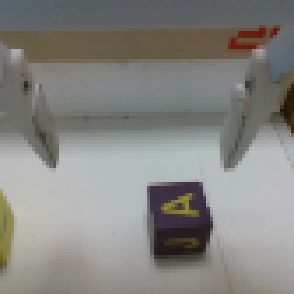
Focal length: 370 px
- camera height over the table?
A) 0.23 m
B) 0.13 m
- A
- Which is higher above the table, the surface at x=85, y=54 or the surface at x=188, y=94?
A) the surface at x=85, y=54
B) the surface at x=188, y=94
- A
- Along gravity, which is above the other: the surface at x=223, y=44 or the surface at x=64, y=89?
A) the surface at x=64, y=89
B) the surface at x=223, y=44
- B
